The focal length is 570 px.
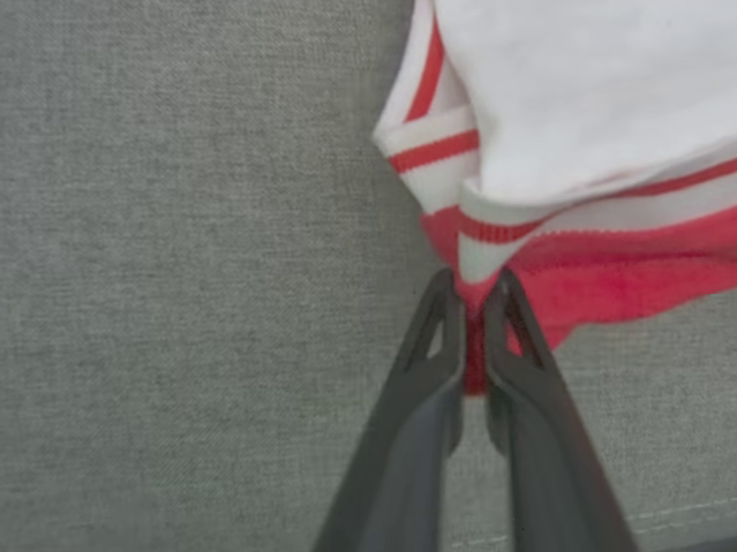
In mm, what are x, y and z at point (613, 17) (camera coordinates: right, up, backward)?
(61, 65, -131)

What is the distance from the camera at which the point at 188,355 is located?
5.63 inches

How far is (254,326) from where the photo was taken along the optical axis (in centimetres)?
14.4

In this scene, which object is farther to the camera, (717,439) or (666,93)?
(717,439)

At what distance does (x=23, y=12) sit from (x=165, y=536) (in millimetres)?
130

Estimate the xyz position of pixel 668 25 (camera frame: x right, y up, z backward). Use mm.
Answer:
(76, 64, -131)

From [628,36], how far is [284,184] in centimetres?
9.4

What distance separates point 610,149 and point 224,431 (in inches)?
4.47

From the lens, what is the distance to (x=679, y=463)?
15.3cm

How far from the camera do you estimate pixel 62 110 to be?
0.141 metres

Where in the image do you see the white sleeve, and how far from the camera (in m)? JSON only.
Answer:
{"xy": [637, 25], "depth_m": 0.131}

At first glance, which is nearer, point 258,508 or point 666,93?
point 666,93

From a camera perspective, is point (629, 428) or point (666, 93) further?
point (629, 428)

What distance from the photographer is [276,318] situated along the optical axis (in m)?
0.144

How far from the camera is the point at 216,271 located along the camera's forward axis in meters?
0.143

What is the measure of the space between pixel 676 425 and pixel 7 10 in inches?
8.05

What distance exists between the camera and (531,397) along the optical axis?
74mm

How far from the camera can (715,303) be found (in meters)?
0.151
